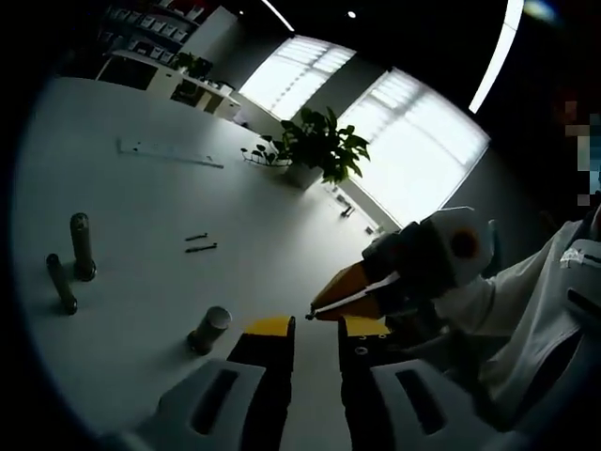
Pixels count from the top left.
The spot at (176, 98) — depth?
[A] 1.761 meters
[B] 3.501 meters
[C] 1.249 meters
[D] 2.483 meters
D
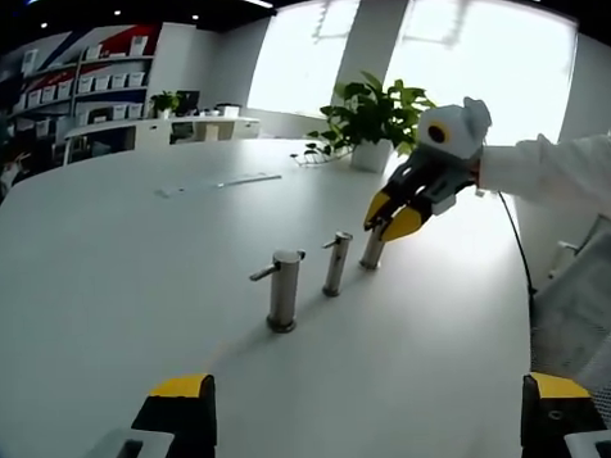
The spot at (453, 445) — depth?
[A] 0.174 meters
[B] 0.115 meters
B
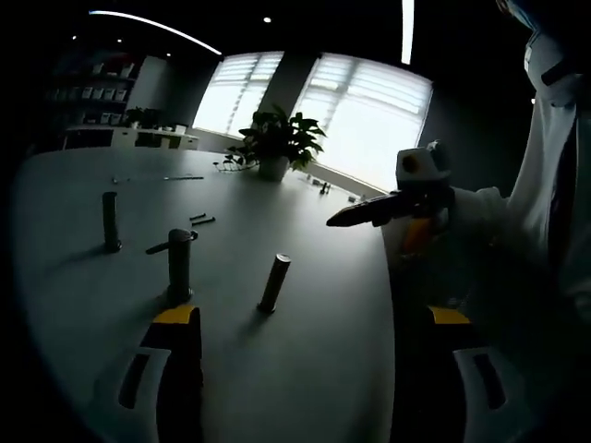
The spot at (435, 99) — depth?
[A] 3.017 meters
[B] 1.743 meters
B
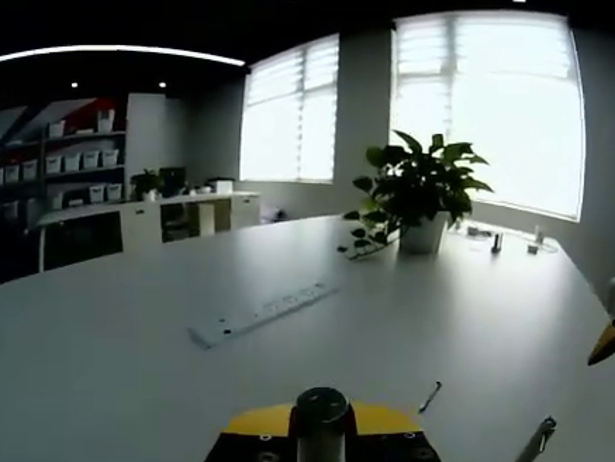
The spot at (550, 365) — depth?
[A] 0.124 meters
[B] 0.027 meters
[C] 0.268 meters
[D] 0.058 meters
C
